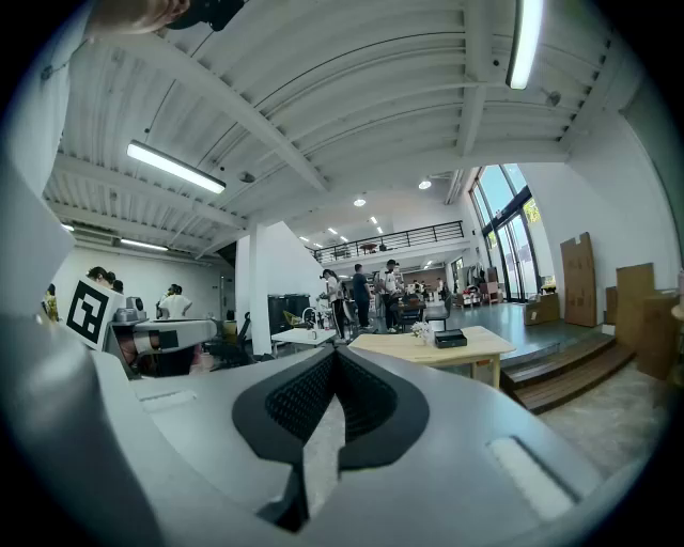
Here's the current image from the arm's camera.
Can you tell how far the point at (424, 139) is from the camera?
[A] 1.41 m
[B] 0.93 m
[A] 1.41 m
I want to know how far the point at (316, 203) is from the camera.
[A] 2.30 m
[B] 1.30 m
[A] 2.30 m
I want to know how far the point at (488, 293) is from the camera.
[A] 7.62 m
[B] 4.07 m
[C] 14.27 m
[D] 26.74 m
[B] 4.07 m
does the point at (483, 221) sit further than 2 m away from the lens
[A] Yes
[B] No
[A] Yes
